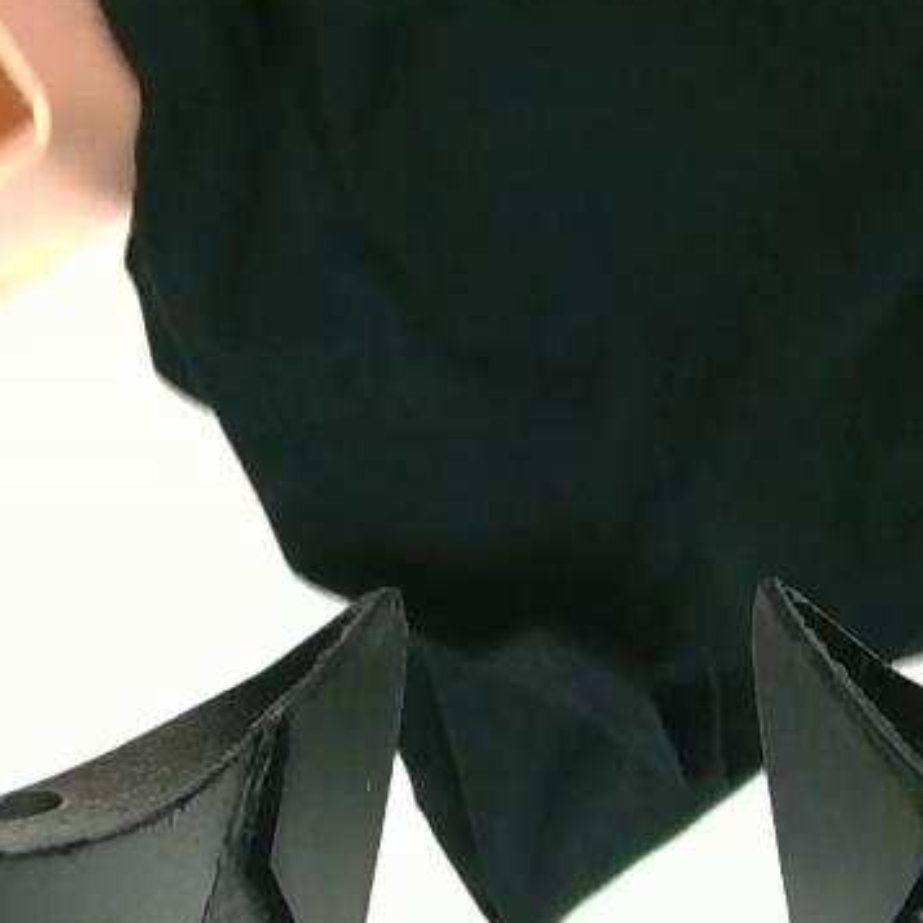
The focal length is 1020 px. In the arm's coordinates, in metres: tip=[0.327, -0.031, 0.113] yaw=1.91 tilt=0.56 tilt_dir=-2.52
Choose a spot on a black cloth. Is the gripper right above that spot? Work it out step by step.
Black cloth: at (642, 236)
Where the gripper would land: (644, 444)
Offset right in the image ≈ -0.001 m
Offset up in the image ≈ 0.046 m
Image right, in the arm's axes = (cos(yaw), sin(yaw)) = (cos(1.91), sin(1.91)) = (-0.333, 0.943)
Image up, in the arm's axes = (-sin(yaw), cos(yaw)) = (-0.943, -0.333)
Move = offset right × image right + offset up × image up = -0.001 × (-0.333, 0.943) + 0.046 × (-0.943, -0.333) = (-0.043, -0.016) m
Target = tip + move = (0.327, -0.031) + (-0.043, -0.016) = (0.284, -0.047) m
Distance to move = √((-0.043)² + (-0.016)²) = 0.046 m
Lined up (within 0.02 m)? 0.046 ≥ 0.02, so no
